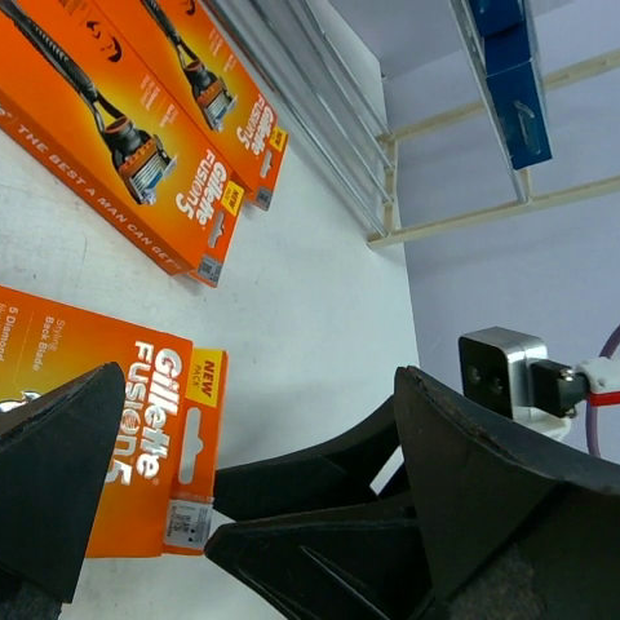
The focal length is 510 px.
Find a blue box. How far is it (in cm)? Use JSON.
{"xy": [510, 51], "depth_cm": 39.4}
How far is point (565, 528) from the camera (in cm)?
6.1
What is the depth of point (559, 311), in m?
0.704
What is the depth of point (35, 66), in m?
0.257
